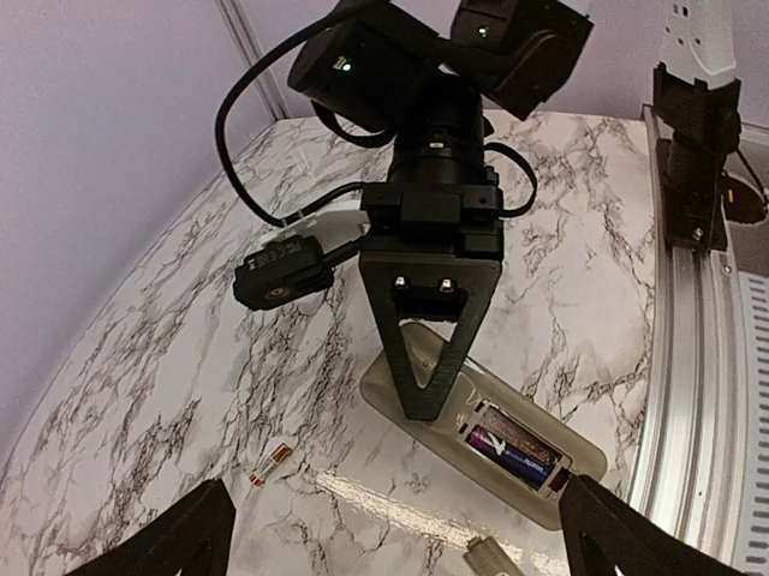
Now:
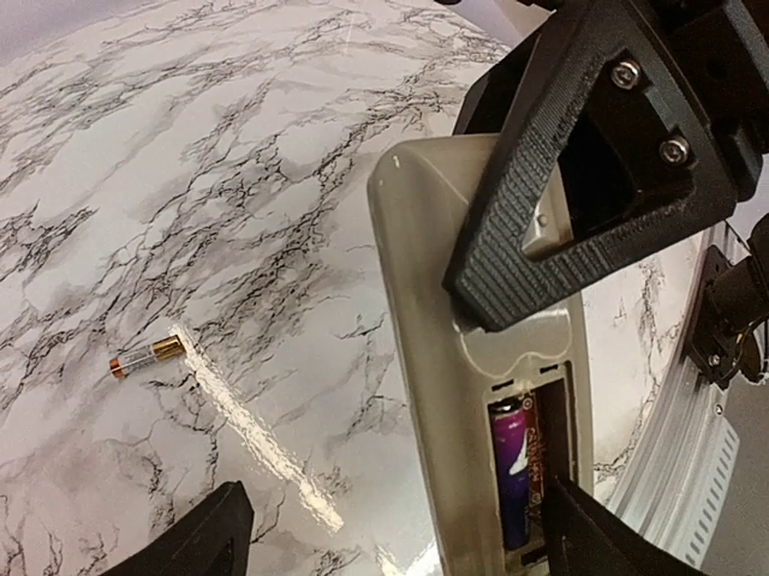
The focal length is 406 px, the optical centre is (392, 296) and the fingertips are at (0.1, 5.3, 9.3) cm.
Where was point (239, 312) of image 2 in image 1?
[315, 411]
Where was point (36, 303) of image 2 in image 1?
[189, 470]
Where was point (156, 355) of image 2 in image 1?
[276, 460]
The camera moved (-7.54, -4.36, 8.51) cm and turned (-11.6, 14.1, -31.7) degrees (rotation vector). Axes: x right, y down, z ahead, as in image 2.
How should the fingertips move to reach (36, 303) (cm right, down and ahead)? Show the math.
Same point in image 1: (189, 470)
Lens distortion: too large to triangulate
Depth ≈ 18.6 cm
Right of the camera ≈ -22.2 cm
Down from the camera ≈ 0.4 cm
Offset = (right, down, depth) - fingertips = (-22.2, 0.4, 18.6) - (0.1, 5.3, 9.3) = (-22.3, -4.9, 9.3) cm
Would the fingertips close on that exact spot? no
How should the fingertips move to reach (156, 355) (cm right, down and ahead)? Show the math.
Same point in image 1: (276, 460)
Lens distortion: significant, but it mostly cancels in the depth
Without the rotation = (276, 460) rotated by (11.6, -14.1, 31.7) degrees = (114, 270)
Disparity in y = 270 - 355 = -85 px
Pixels from centre = 270 - 296 = -26 px
Depth = (focal length * move down - pixels from centre * move ahead) / disparity = (406 * (-4.36) - (-26) * 8.51) / (-85) = (-1770.16 - (-221.26)) / (-85) = -1548.9 / (-85) = 18.2 cm
Right of the camera ≈ -12.0 cm
Down from the camera ≈ 3.0 cm
Offset = (right, down, depth) - fingertips = (-12.0, 3.0, 18.2) - (0.1, 5.3, 9.3) = (-12.1, -2.3, 8.9) cm
Would the fingertips close on that exact spot? no
